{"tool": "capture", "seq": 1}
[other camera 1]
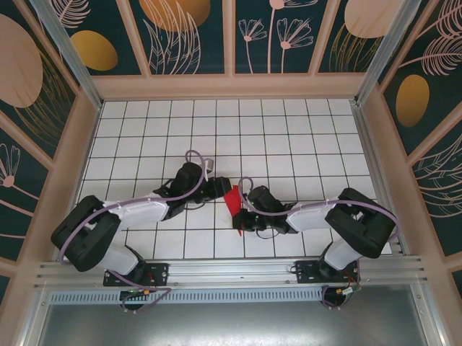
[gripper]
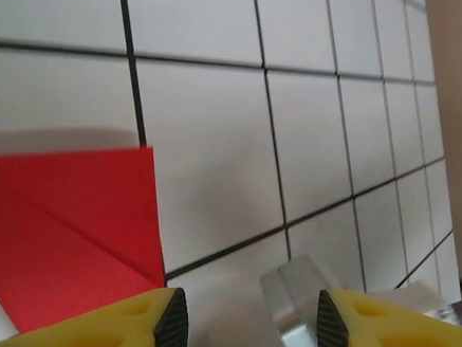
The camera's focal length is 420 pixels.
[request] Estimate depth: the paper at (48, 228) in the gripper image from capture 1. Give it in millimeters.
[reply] 153 mm.
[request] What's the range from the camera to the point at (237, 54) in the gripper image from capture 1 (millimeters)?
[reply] 240 mm.
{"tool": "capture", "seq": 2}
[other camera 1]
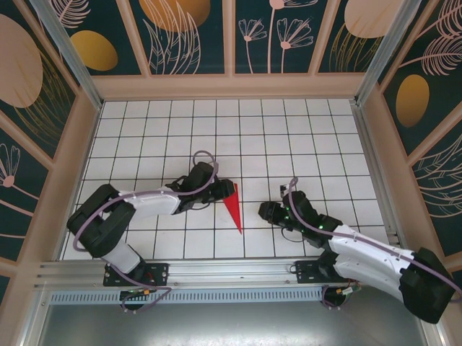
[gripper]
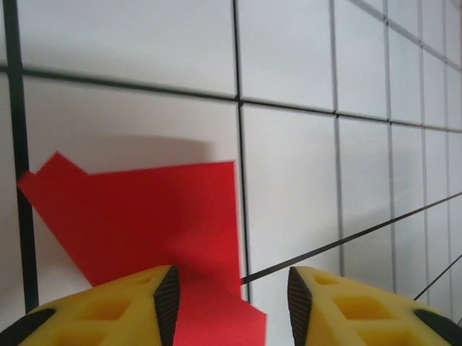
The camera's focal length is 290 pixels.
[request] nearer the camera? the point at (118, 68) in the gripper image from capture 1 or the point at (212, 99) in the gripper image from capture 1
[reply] The point at (118, 68) in the gripper image from capture 1.
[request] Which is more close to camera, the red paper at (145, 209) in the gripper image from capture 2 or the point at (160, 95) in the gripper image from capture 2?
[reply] The red paper at (145, 209) in the gripper image from capture 2.
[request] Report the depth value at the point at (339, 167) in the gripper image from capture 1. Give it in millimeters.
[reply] 327 mm.
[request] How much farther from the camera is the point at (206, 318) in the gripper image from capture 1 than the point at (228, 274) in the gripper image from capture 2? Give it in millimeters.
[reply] 66 mm.
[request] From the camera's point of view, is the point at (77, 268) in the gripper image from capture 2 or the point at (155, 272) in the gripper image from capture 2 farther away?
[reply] The point at (77, 268) in the gripper image from capture 2.
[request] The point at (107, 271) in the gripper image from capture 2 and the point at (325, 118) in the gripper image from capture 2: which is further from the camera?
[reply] The point at (325, 118) in the gripper image from capture 2.
